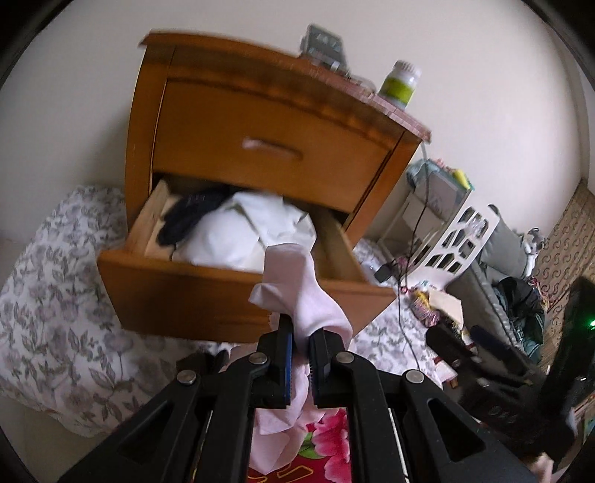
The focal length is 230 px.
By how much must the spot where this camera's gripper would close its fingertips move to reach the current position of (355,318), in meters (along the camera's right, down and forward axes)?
(0.089, 0.060, 0.196)

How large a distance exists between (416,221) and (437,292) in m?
0.31

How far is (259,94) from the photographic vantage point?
257 millimetres

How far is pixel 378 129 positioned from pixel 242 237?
0.28 meters

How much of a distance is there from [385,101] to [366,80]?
44.4 centimetres

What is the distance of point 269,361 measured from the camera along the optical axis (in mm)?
81

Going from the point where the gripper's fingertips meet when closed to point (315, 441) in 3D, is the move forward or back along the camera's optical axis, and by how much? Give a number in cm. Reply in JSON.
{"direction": "forward", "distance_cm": 7.4}

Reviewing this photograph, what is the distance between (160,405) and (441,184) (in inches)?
35.48

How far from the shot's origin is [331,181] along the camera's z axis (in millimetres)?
383

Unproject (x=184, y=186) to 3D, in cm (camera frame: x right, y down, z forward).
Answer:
(-24.0, -14.7, 43.0)

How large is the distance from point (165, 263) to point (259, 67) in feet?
0.89

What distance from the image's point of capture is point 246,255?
1.074ft

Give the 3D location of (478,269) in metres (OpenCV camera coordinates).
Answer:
(0.899, 0.073, 0.864)

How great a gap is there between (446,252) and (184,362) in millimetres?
950

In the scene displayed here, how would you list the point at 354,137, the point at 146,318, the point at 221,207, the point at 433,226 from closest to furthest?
the point at 146,318, the point at 354,137, the point at 221,207, the point at 433,226

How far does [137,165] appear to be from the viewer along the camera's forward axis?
0.900 ft

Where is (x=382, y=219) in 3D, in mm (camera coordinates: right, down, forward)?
(386, -160, 963)

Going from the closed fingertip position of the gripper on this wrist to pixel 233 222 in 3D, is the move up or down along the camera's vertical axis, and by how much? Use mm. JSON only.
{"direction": "up", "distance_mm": 85}

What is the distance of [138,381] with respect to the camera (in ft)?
0.95

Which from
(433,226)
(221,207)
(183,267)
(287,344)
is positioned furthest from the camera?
(433,226)

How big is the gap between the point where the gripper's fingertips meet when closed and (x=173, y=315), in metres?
0.19

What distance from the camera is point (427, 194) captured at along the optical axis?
2.510 ft

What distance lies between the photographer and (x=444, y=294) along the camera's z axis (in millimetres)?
818

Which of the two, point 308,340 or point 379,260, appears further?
point 379,260

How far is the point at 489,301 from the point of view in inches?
28.80

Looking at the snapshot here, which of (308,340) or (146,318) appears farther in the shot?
(146,318)

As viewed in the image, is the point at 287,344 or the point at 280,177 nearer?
the point at 287,344
